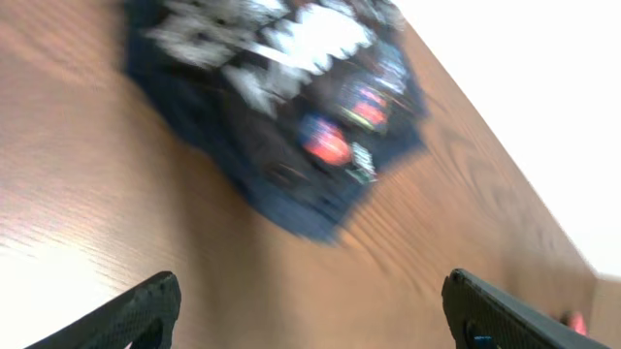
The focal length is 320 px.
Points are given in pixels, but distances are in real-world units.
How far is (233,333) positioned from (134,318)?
0.899 feet

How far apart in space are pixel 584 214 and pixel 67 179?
0.948 meters

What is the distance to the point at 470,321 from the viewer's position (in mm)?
81

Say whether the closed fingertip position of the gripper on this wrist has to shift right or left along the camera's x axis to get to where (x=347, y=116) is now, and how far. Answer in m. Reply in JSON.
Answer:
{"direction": "right", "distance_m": 0.028}

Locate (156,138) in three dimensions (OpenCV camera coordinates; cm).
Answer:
(-13.9, -3.2, 27.7)

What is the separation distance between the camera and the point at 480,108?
1.858ft

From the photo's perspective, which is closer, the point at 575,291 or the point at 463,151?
the point at 463,151

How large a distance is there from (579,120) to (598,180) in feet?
0.619

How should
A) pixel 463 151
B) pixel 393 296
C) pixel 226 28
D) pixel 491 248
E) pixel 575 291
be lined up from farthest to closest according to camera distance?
pixel 575 291
pixel 491 248
pixel 463 151
pixel 393 296
pixel 226 28

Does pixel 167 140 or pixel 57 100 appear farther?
pixel 167 140

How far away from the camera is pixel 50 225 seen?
0.234 meters

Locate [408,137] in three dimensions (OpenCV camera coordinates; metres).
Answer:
(0.111, -0.044, 0.370)

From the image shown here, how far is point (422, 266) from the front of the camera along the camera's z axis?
0.489m

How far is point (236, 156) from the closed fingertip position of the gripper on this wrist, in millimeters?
172

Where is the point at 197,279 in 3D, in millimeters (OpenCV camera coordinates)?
(-109, 99, 295)

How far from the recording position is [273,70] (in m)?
0.211

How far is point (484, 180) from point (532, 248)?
0.864ft

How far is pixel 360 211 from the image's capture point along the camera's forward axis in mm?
416

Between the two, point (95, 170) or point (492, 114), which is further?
point (492, 114)

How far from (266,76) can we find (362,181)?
0.163 m

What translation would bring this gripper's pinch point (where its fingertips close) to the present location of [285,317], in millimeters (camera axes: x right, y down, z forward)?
(-30, 125, 253)

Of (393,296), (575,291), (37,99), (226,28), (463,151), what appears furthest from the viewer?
(575,291)

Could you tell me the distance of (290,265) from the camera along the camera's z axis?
353mm

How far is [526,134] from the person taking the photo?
1.877 ft

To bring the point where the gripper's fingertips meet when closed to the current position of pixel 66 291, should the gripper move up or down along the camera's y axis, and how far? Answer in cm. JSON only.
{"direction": "down", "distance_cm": 5.6}

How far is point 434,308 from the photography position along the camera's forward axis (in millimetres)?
504

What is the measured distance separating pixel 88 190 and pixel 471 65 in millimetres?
530
